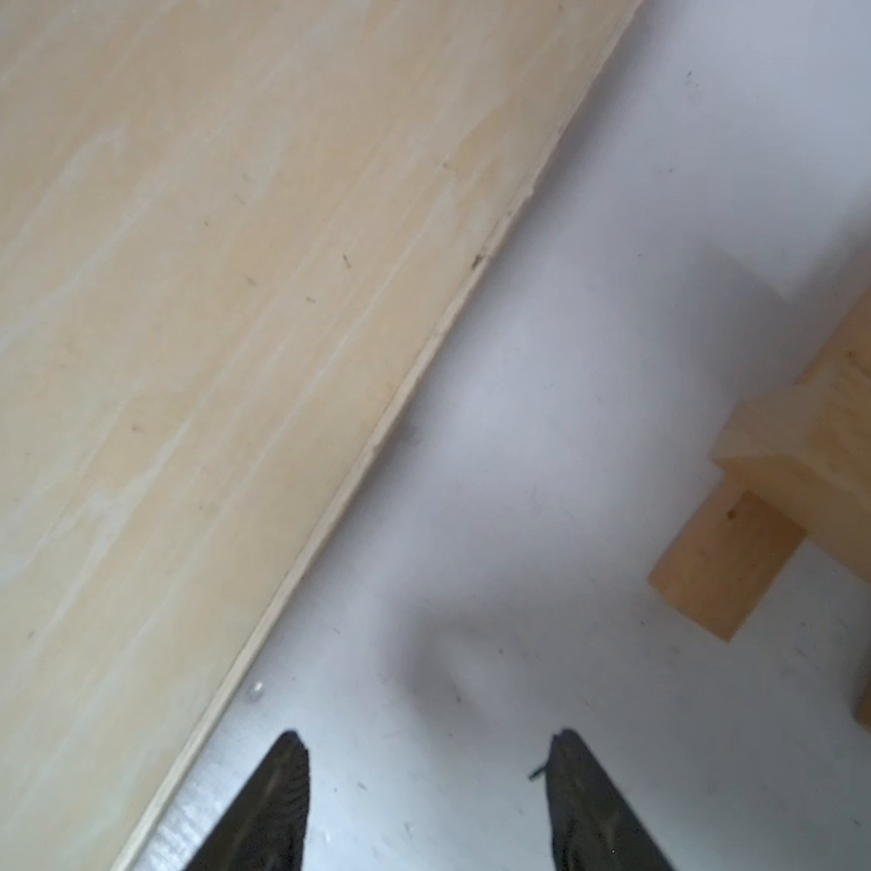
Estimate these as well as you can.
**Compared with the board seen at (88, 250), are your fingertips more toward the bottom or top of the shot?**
bottom

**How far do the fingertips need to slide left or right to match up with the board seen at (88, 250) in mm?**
72 left

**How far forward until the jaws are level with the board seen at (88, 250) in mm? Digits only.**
53

